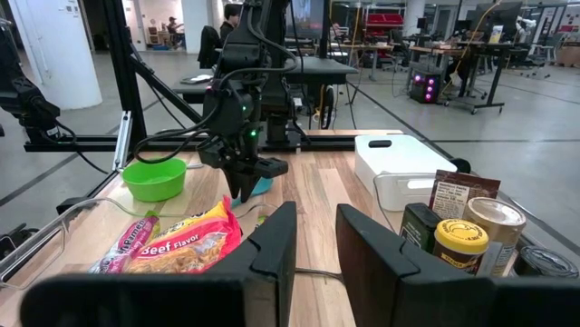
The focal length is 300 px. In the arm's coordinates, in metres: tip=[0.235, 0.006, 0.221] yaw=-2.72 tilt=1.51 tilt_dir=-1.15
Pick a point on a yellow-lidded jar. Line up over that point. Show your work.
Yellow-lidded jar: at (462, 240)
Where the gripper would land: below the picture
Gap right in the picture: about 0.168 m
Gap up in the picture: about 0.150 m
Picture right, in the arm's axes = (cos(yaw), sin(yaw)) = (cos(-2.72), sin(-2.72)) = (-0.912, -0.409)
Picture up, in the arm's axes = (-sin(yaw), cos(yaw)) = (0.409, -0.912)
Move = gap right * picture right + gap up * picture up = 0.168 * (-0.912, -0.409) + 0.150 * (0.409, -0.912) = (-0.092, -0.206) m
Target = tip + move = (0.235, 0.006) + (-0.092, -0.206) = (0.143, -0.200) m
Distance to move = sqrt((-0.092)^2 + (-0.206)^2) = 0.226 m
Already lined up (within 0.02 m)? 0.226 >= 0.02, so no
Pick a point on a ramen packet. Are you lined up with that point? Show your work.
Ramen packet: at (186, 249)
Where the gripper would land: below the picture
Gap right in the picture: about -0.103 m
Gap up in the picture: about 0.121 m
Picture right, in the arm's axes = (cos(yaw), sin(yaw)) = (cos(-2.72), sin(-2.72)) = (-0.912, -0.409)
Picture up, in the arm's axes = (-sin(yaw), cos(yaw)) = (0.409, -0.912)
Move = gap right * picture right + gap up * picture up = -0.103 * (-0.912, -0.409) + 0.121 * (0.409, -0.912) = (0.143, -0.068) m
Target = tip + move = (0.235, 0.006) + (0.143, -0.068) = (0.378, -0.062) m
Distance to move = sqrt(0.143^2 + (-0.068)^2) = 0.158 m
Lined up (within 0.02 m)? 0.158 >= 0.02, so no
